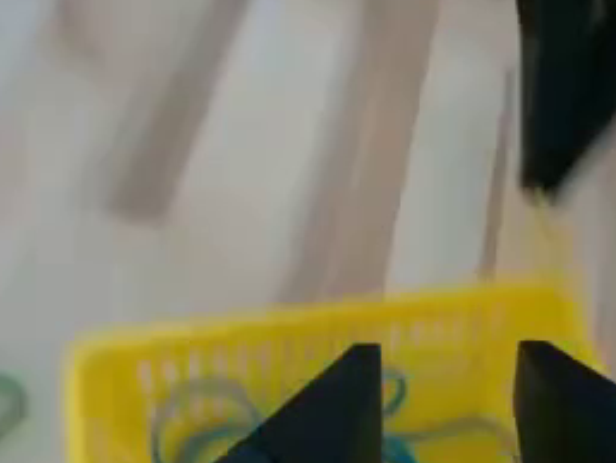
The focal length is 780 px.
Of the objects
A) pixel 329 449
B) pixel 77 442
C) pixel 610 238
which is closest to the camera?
pixel 329 449

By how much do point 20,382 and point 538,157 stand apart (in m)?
0.185

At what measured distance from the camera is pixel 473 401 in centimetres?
27.3

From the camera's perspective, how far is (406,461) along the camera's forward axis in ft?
0.859

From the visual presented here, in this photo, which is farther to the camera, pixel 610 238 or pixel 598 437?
pixel 610 238

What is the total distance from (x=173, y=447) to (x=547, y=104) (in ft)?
0.514

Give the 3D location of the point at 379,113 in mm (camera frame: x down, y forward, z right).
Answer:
(-54, 357, 34)

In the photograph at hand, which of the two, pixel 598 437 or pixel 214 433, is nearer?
pixel 598 437

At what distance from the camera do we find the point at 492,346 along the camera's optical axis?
0.848 feet

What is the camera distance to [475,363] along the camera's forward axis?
0.264 meters

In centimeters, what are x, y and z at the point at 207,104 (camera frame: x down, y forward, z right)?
(-5.6, 34.9, -4.3)

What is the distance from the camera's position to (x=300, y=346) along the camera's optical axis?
0.778ft

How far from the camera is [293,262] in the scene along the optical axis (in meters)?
0.308

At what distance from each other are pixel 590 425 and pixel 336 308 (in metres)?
0.156

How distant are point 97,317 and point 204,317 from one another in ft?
0.124

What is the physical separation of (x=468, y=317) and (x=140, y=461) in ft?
0.365

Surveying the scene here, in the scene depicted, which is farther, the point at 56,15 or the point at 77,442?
the point at 56,15

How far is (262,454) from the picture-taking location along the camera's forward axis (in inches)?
2.87

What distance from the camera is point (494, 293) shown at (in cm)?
24.1

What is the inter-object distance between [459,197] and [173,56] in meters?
0.146

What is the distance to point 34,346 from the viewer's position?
0.914 feet

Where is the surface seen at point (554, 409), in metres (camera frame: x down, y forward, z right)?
(0.020, 0.085, 0.028)

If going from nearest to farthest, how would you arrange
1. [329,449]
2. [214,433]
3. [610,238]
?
[329,449]
[214,433]
[610,238]
